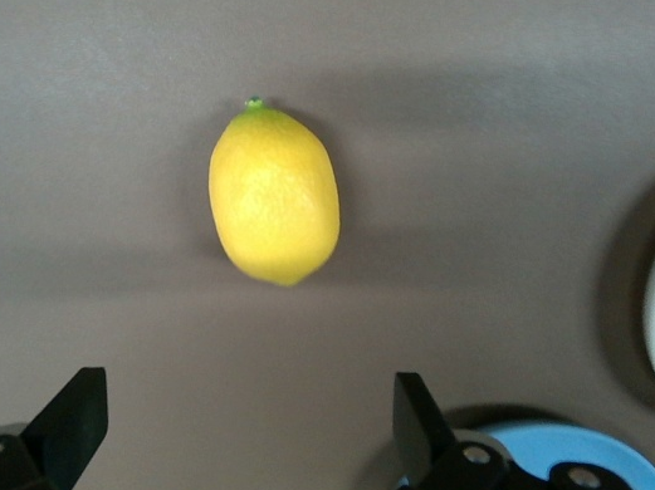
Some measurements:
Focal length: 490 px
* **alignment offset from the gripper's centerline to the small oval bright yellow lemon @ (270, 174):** right 1 cm, up 7 cm
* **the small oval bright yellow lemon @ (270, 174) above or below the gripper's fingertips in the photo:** above
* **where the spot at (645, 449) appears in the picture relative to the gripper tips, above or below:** below
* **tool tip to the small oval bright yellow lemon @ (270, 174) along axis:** 6 cm
